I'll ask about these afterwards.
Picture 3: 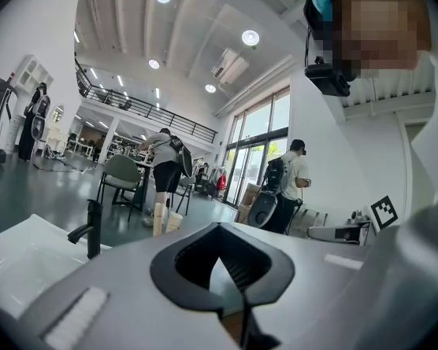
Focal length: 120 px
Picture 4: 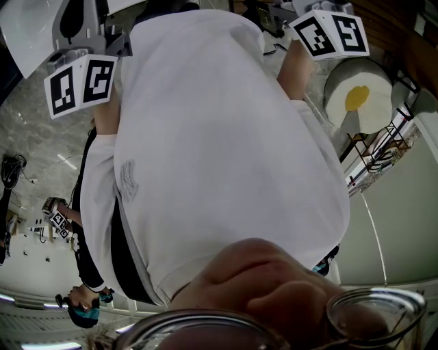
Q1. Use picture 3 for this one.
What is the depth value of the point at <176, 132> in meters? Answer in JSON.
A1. {"value_m": 5.57}

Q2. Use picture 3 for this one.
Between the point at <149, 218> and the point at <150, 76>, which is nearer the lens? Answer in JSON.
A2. {"value": "point at <149, 218>"}

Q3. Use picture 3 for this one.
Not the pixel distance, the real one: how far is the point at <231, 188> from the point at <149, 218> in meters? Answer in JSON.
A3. {"value_m": 3.53}

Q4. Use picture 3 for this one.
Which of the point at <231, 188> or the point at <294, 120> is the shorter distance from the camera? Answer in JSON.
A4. {"value": "point at <294, 120>"}

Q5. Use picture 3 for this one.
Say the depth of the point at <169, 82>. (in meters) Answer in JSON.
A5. {"value_m": 5.19}

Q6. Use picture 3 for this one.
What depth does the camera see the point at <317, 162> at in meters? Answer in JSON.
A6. {"value_m": 1.92}

